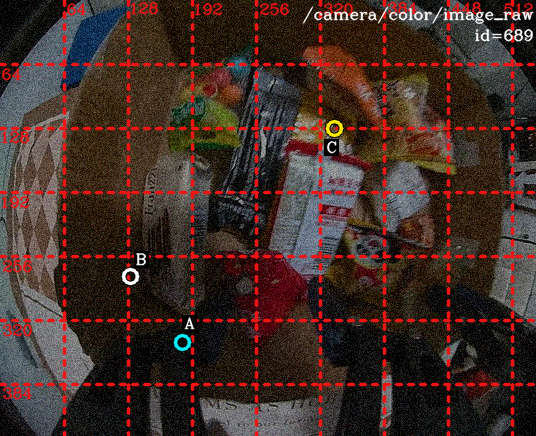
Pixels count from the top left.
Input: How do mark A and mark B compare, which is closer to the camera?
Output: mark A
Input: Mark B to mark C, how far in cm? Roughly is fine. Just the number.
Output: 19
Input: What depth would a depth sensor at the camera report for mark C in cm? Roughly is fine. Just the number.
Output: 14
